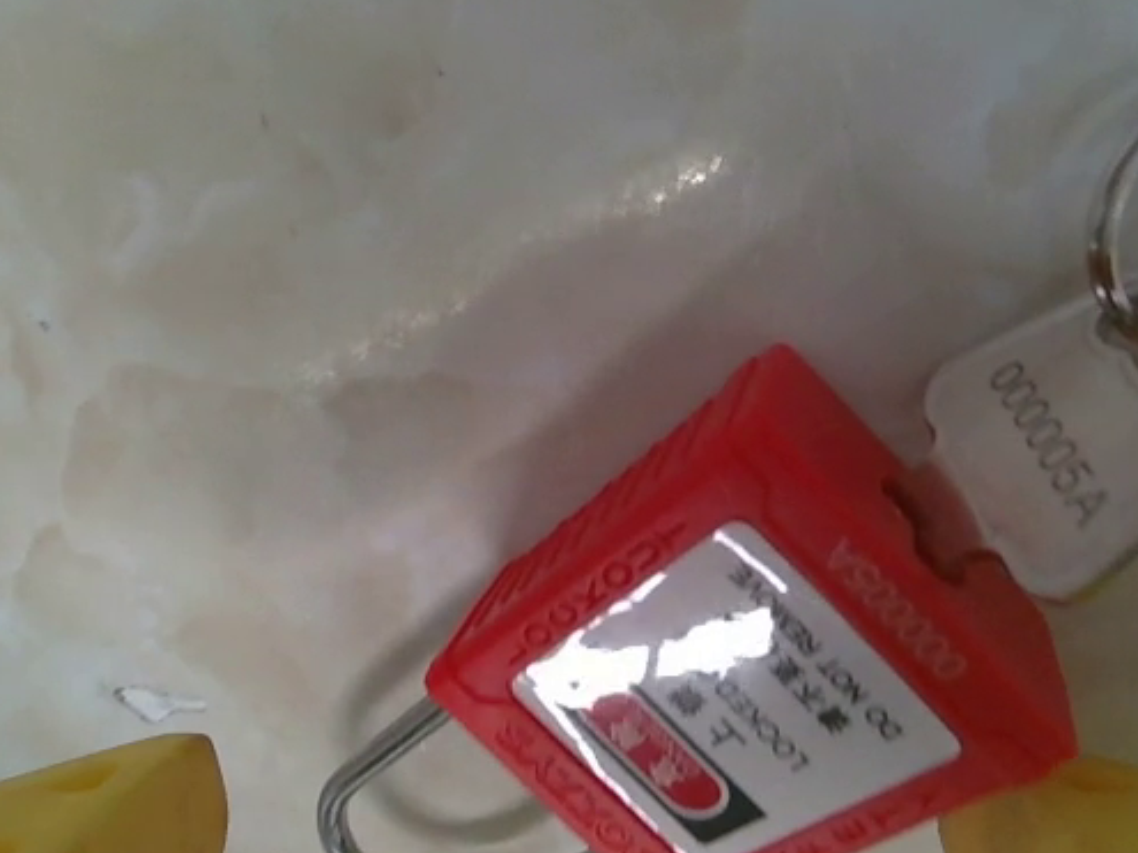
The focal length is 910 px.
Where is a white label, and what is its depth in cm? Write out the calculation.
Location: (723, 697)
Edge pixels: (624, 598), (830, 814)
Apparent size = √((830 − 624)² + (814 − 598)²) = 298 px
Physical size ≈ 2.7 cm
Depth = focal length × physical size / apparent size = 910 × 2.7 / 298 = 8.2 cm
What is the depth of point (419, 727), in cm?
11.9
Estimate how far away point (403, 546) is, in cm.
10.8
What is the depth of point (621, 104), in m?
0.080
